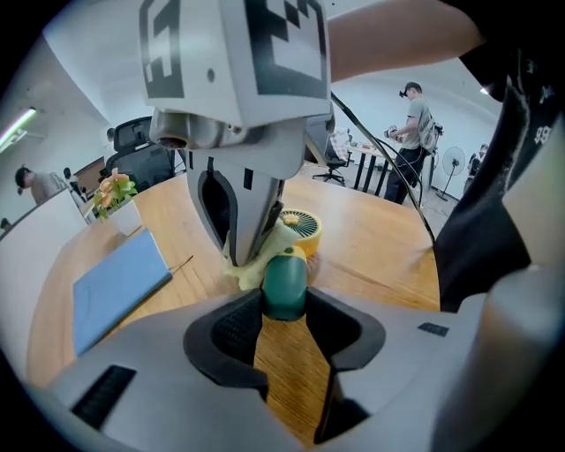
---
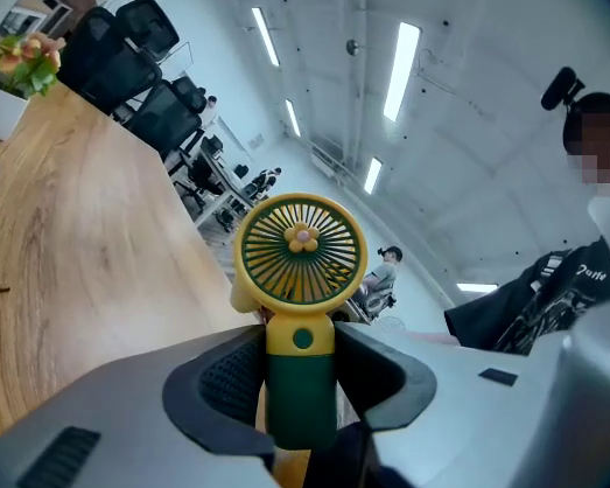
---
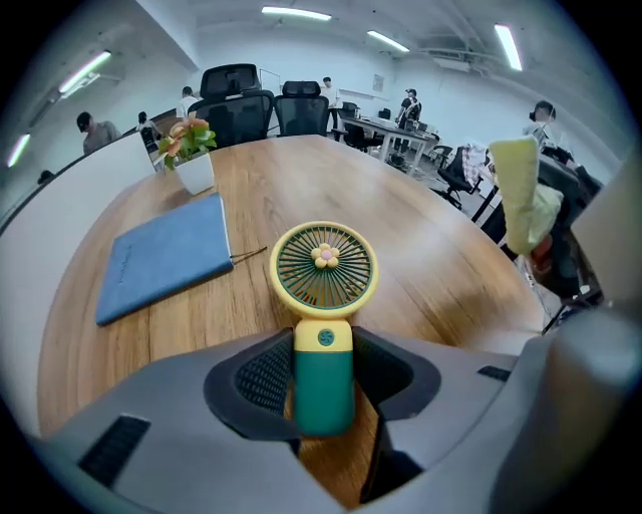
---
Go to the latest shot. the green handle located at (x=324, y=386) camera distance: 7.4 cm
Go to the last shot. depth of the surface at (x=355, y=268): 10.2 cm
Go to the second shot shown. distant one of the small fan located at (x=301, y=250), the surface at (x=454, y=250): the surface at (x=454, y=250)
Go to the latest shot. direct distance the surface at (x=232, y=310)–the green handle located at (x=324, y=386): 9.6 cm
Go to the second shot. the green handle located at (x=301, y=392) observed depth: 7.4 cm
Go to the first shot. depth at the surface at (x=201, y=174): 10.7 cm
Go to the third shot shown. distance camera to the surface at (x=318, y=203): 22.6 cm
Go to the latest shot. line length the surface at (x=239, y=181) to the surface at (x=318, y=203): 18.8 cm
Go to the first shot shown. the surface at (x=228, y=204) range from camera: 13.3 cm
